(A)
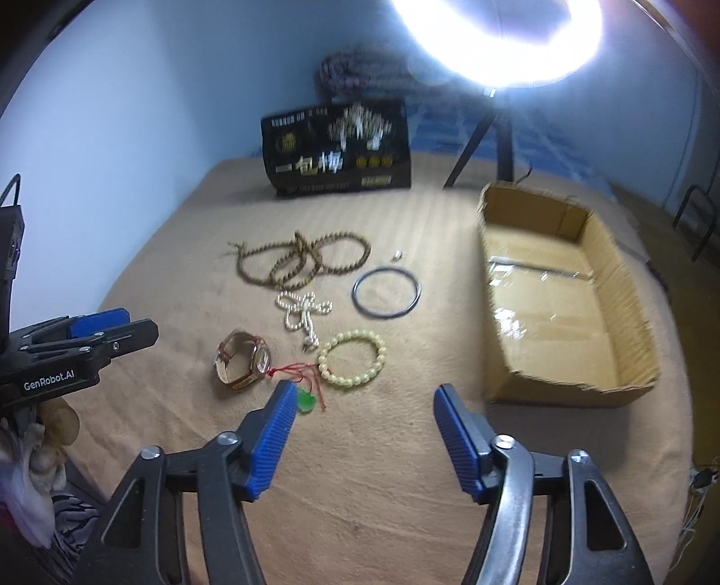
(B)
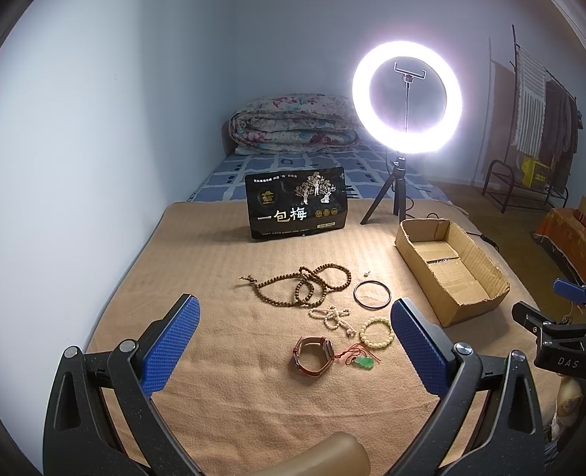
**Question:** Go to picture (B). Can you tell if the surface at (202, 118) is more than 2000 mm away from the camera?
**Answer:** No.

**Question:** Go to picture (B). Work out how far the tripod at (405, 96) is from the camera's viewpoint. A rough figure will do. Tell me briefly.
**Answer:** About 402 mm.

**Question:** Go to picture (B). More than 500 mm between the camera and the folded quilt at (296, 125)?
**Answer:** Yes.

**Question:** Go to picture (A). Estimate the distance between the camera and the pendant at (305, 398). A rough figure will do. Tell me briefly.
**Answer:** 236 mm or so.

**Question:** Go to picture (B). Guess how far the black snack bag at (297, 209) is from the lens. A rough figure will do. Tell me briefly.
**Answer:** Roughly 534 mm from the viewpoint.

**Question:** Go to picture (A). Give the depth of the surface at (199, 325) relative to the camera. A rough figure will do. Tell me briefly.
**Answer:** It's about 302 mm away.

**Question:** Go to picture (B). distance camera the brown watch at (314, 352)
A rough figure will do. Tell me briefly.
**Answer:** About 317 mm from the camera.

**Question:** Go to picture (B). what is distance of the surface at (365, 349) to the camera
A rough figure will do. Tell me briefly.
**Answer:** Its depth is about 314 mm.

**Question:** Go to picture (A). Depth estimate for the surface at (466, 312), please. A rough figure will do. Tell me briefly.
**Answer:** Estimated at 270 mm.

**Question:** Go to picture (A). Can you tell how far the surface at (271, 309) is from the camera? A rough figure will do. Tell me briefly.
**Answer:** Close to 301 mm.

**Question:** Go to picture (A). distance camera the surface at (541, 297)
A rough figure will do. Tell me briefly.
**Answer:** The depth is 265 mm.

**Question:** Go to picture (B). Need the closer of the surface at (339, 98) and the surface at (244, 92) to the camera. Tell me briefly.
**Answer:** Closer: the surface at (339, 98)

